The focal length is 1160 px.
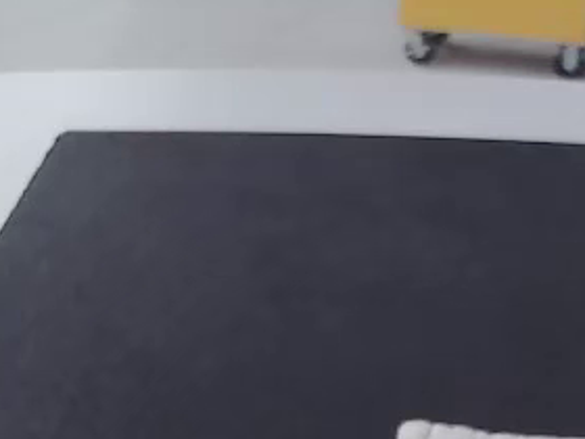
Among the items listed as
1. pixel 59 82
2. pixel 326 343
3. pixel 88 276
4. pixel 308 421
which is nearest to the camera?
pixel 308 421

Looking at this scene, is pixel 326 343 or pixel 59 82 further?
pixel 59 82

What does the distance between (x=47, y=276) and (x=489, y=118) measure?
1.410 ft

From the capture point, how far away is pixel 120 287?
0.631 meters

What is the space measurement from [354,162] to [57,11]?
11.174ft

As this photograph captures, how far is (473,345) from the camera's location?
22.59 inches

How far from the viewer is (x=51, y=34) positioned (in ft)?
12.245

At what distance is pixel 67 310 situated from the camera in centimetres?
60.6

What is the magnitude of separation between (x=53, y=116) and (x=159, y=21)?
3005mm

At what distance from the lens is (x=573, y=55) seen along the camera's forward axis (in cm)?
354.1

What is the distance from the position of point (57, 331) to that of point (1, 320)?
0.121 ft

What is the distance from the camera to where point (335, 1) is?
4.168 m

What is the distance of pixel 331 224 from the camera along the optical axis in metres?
0.717

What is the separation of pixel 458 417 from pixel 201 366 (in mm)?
127

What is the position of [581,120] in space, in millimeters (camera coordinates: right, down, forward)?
(239, -85, 935)

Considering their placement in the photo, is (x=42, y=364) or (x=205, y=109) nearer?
(x=42, y=364)

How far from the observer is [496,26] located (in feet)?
11.462

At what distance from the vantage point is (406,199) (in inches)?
29.87

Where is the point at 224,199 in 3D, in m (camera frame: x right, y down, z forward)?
(-0.044, -0.013, 0.753)

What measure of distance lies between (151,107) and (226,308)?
0.379 meters

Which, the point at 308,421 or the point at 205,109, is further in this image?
the point at 205,109

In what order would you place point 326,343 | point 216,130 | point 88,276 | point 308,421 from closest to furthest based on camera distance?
point 308,421 → point 326,343 → point 88,276 → point 216,130

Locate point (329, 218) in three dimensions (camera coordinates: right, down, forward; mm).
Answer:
(23, -1, 727)
